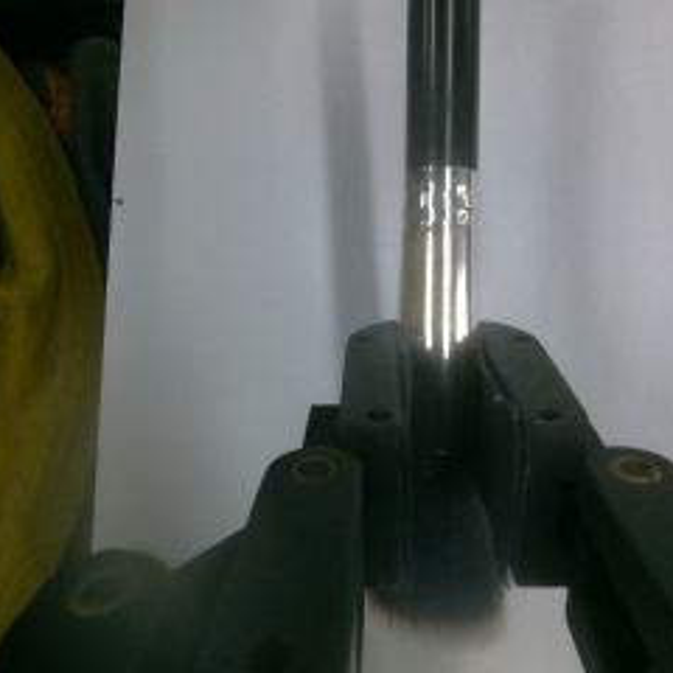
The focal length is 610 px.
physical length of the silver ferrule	2.6 cm
